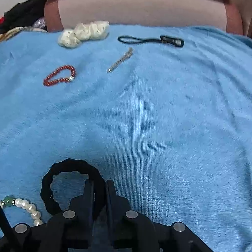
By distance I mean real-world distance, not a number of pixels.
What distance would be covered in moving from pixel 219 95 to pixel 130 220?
21.7cm

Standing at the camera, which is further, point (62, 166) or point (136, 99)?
point (136, 99)

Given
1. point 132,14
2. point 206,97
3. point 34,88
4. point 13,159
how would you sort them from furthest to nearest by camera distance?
point 132,14 → point 34,88 → point 206,97 → point 13,159

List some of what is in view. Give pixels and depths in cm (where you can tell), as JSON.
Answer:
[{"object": "silver hair clip", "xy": [121, 60], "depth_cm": 26.8}, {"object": "black hair tie", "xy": [150, 40]}, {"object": "black scrunchie", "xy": [54, 191]}, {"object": "white scrunchie", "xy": [84, 33], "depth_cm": 32.1}, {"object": "red bead bracelet", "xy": [59, 75]}]

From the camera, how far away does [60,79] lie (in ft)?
0.796

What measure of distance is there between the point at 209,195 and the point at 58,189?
0.483ft

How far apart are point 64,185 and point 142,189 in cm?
7.6

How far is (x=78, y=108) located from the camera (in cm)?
19.7

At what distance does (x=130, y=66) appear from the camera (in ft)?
0.837

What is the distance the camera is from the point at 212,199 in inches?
4.69

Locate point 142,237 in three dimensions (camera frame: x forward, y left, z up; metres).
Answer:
(0.058, -0.010, -0.051)

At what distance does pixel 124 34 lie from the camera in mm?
357

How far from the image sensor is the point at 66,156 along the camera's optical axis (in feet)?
0.505

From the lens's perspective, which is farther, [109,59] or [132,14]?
[132,14]

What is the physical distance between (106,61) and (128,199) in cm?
23.2

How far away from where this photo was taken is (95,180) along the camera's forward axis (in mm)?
114

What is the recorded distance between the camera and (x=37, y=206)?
0.118 m

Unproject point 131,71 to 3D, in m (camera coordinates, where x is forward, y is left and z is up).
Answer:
(0.243, -0.012, 0.088)
